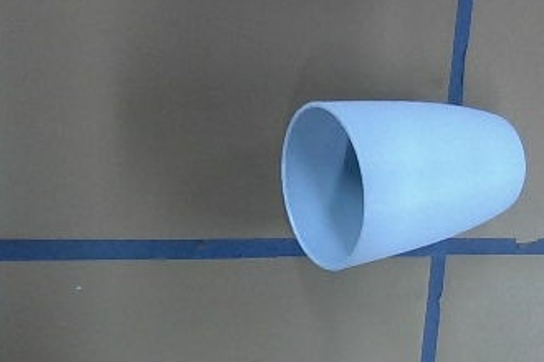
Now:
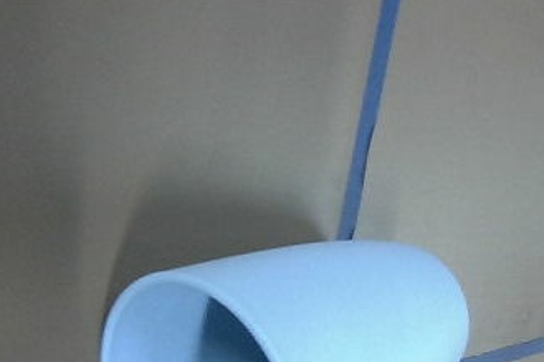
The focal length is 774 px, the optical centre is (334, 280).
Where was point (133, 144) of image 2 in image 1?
[296, 47]
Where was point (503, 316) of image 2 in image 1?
out of view
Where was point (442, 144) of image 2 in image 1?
[535, 58]
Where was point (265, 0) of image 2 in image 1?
out of view
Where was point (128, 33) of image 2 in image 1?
out of view
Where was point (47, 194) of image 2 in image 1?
[248, 72]
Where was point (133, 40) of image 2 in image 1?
out of view
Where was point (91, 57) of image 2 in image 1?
out of view
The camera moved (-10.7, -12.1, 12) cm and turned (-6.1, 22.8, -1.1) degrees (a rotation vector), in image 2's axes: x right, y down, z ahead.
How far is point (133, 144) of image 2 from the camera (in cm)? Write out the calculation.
Same point in image 1: (296, 47)
Lens distortion: small
With the camera's turn undone = (296, 47) rotated by (6.1, -22.8, 1.1) degrees = (-40, -83)
Disparity in y = -83 - 144 = -227 px
Pixels from centre = -83 - 280 = -363 px
Depth = (focal length * move down - pixels from centre * move ahead) / disparity = (774 * (-12.1) - (-363) * 12) / (-227) = (-9365.4 - (-4356)) / (-227) = -5009.4 / (-227) = 22.1 cm
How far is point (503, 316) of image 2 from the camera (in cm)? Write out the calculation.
Same point in image 1: out of view, so can't triangulate
Depth ~ 41.5 cm
